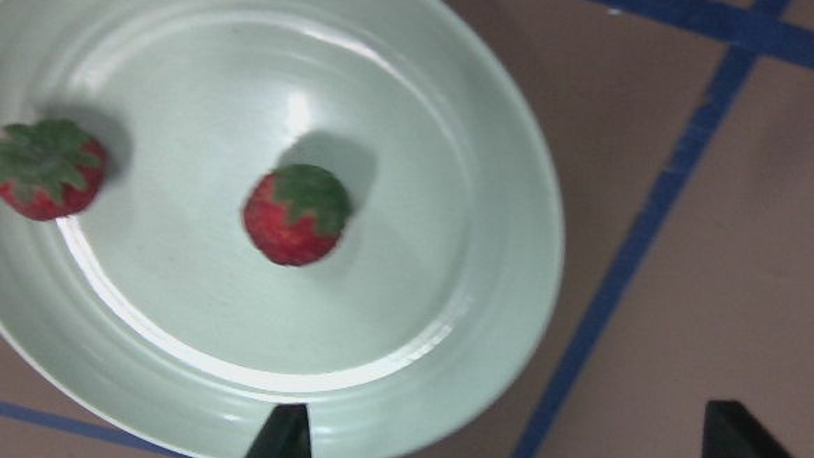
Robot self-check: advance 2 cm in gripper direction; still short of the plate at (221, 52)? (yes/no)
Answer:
Yes
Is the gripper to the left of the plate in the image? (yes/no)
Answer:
No
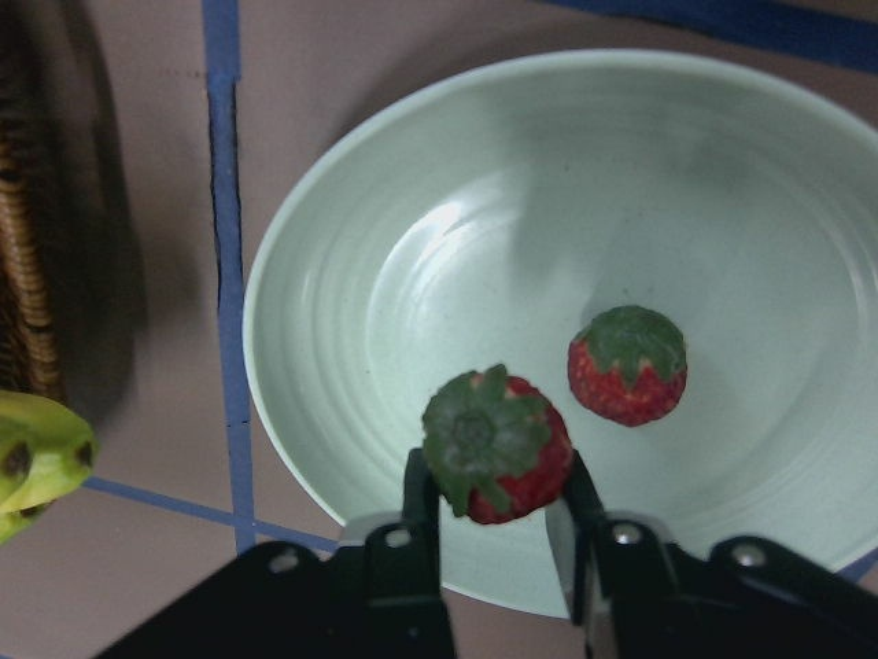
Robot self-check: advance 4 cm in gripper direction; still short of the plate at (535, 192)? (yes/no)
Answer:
No
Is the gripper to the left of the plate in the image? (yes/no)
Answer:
Yes
